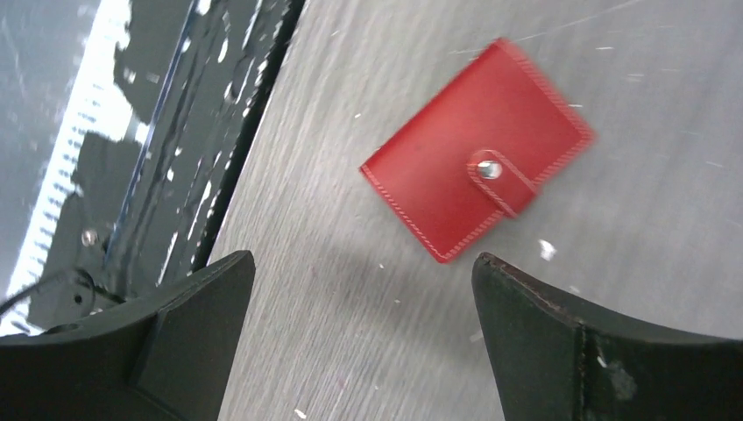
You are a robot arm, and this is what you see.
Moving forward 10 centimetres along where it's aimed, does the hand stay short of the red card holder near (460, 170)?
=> no
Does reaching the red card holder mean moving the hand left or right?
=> right
